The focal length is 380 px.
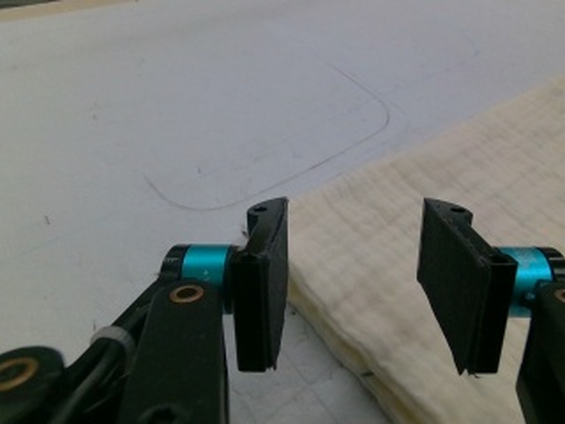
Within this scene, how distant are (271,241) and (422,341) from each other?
0.09m

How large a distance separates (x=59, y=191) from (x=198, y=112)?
0.269 feet

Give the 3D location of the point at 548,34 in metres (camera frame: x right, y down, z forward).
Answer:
(0.239, -0.160, 0.322)

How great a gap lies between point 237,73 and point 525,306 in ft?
0.73

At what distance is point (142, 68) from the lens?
250 millimetres

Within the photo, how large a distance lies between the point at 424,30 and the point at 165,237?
27.4cm

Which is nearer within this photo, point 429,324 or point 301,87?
point 429,324

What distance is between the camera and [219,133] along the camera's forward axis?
21.0cm

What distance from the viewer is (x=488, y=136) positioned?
21.8cm

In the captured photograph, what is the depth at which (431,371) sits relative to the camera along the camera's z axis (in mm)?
129

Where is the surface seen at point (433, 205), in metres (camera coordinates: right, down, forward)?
(0.039, -0.002, 0.096)

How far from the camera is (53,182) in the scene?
183 mm

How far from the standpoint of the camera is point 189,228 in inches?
6.60

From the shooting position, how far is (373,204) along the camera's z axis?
18.0cm

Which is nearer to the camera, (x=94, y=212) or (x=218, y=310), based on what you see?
(x=218, y=310)

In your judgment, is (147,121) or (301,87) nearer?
(147,121)

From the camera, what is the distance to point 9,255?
0.515 feet

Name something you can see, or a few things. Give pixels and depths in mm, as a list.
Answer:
- cloth (562, 166): 202 mm
